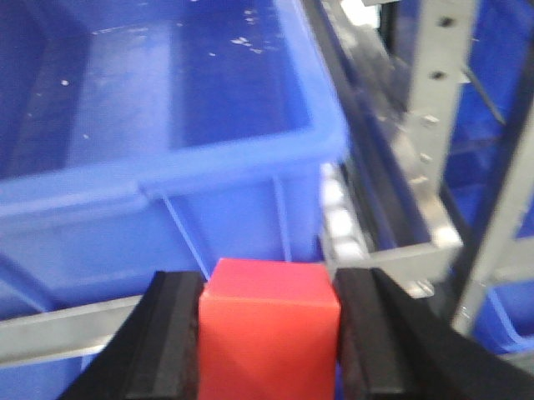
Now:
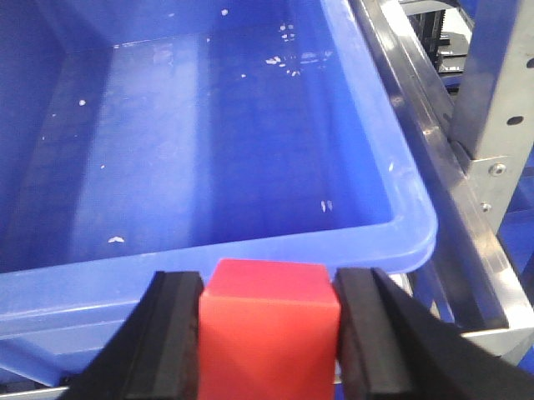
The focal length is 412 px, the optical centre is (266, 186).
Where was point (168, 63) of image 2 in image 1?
[143, 46]
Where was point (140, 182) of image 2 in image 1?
[120, 148]
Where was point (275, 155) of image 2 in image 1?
[241, 120]
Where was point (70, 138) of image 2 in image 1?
[55, 113]
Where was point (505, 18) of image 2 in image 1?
out of view
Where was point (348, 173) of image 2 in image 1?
[295, 118]
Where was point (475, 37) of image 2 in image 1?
[400, 5]
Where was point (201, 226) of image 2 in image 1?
hidden
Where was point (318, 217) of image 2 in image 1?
hidden
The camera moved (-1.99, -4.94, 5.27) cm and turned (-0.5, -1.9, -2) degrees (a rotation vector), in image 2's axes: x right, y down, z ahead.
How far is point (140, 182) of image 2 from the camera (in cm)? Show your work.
Same point in image 1: (120, 148)
Lens distortion: small
With the camera's turn undone = (120, 148) rotated by (0.5, 1.9, 2) degrees = (137, 140)
Disparity in y = 140 - 182 = -42 px
Pixels from centre = 140 - 186 = -46 px
Depth = (focal length × move down - pixels from centre × move ahead) / disparity = (412 × (-4.94) - (-46) × 5.27) / (-42) = (-2035.28 - (-242.42)) / (-42) = -1792.86 / (-42) = 42.7 cm
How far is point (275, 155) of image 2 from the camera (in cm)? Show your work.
Same point in image 1: (241, 120)
Lens distortion: small
With the camera's turn undone = (241, 120) rotated by (0.5, 1.9, 2) degrees = (257, 116)
Disparity in y = 116 - 155 = -39 px
Pixels from centre = 116 - 186 = -70 px
Depth = (focal length × move down - pixels from centre × move ahead) / disparity = (412 × (-4.94) - (-70) × 5.27) / (-39) = (-2035.28 - (-368.9)) / (-39) = -1666.38 / (-39) = 42.7 cm
